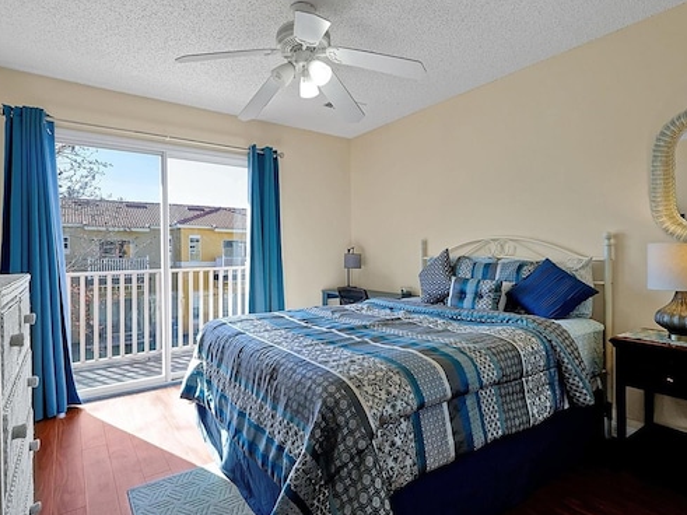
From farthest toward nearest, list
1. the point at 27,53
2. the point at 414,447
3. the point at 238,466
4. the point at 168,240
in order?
the point at 168,240, the point at 27,53, the point at 238,466, the point at 414,447

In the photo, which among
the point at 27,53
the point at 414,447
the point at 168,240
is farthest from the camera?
the point at 168,240

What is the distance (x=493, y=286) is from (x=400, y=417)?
5.12ft

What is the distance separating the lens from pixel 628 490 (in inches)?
85.4

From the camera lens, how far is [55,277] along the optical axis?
123 inches

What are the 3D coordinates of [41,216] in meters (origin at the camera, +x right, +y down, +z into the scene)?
(-2.30, -0.31, 3.05)

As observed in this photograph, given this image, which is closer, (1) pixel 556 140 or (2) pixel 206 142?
(1) pixel 556 140

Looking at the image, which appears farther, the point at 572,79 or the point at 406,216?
the point at 406,216

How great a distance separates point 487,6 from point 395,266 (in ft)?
8.82

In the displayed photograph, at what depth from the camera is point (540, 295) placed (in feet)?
8.96

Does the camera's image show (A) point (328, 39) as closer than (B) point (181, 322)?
Yes

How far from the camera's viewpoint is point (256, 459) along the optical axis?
1.86m

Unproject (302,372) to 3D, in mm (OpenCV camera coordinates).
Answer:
(-169, 476, 1696)

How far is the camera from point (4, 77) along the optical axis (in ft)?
9.94

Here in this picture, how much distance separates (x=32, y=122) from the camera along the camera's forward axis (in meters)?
3.04

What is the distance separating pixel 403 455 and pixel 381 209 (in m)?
3.37

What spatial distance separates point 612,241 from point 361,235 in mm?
2749

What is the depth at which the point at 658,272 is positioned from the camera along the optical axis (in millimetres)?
2188

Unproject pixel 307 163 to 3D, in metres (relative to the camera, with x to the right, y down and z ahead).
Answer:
(-0.42, -1.10, 4.69)

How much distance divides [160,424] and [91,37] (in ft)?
8.88

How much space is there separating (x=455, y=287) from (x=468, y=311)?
1.19 feet

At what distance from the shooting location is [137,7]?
7.45 ft

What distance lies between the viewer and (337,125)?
4.54m
